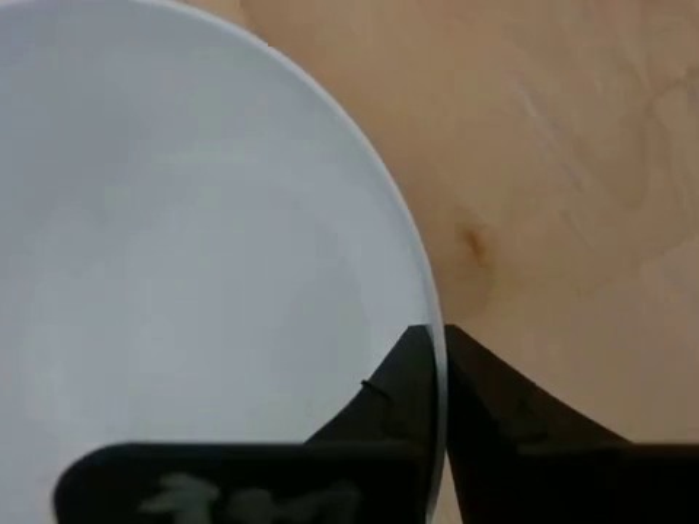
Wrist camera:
Query: Estimate the true distance between the point at (85,258) and the point at (95,213). (Unit: m) Number only.
Result: 0.014
Query: How far does the point at (24,232) lie from the point of view of this shot? (Unit: m) Number only.
Result: 0.145
Query: which is nearer, the point at (85,258) or the point at (67,72)
Result: point at (67,72)
Query: Would you say the point at (503,259) sits under 0.3m away from the camera? Answer yes or no.
Result: yes
Query: What's the range from the camera to the point at (277,428)? (Unit: m) Number only.
Result: 0.141
